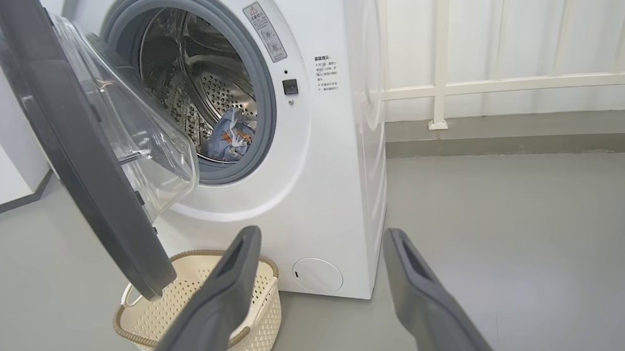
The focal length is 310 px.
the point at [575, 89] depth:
1071 mm
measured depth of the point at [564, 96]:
1090 mm
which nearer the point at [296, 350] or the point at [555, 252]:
The point at [296, 350]
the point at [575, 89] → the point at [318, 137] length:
1129 mm
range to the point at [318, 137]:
460 mm
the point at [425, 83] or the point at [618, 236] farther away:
The point at [425, 83]
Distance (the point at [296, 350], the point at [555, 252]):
582 mm
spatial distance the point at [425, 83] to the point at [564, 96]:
499 mm
